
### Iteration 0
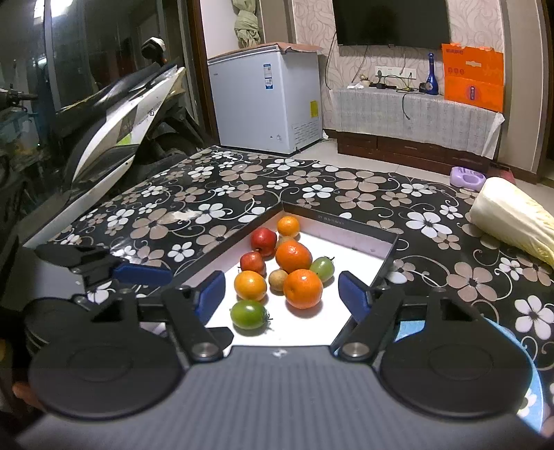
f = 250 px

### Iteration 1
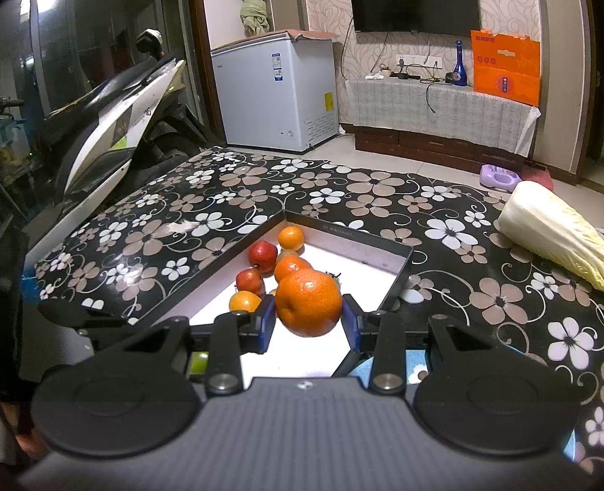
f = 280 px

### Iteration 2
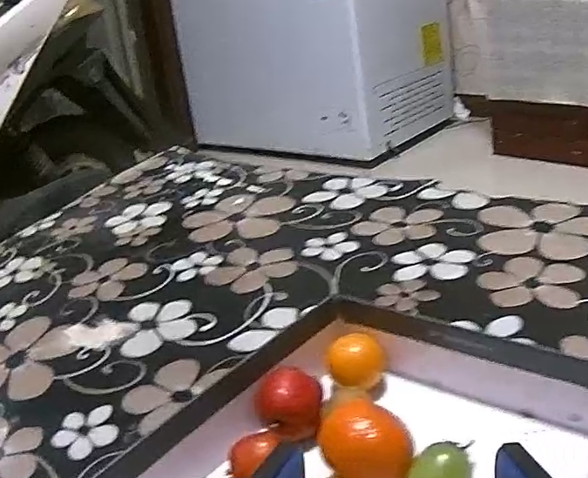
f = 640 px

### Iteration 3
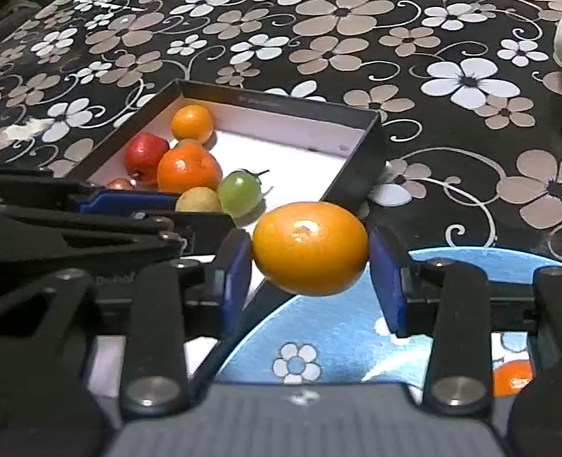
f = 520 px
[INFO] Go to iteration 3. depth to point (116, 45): 0.6 metres
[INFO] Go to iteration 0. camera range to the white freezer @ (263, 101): 1.8 metres
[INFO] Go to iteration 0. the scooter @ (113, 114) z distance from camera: 0.9 metres
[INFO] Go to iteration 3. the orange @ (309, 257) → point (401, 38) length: 0.4 metres
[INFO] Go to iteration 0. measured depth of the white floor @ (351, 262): 0.3 metres
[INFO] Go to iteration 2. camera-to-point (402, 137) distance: 2.1 metres
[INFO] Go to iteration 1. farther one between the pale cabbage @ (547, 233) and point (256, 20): point (256, 20)
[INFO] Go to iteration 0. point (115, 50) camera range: 1.7 metres
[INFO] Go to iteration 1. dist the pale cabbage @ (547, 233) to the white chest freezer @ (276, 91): 1.8 metres
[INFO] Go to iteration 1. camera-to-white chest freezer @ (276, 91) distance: 1.7 metres
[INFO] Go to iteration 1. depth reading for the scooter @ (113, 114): 0.8 metres
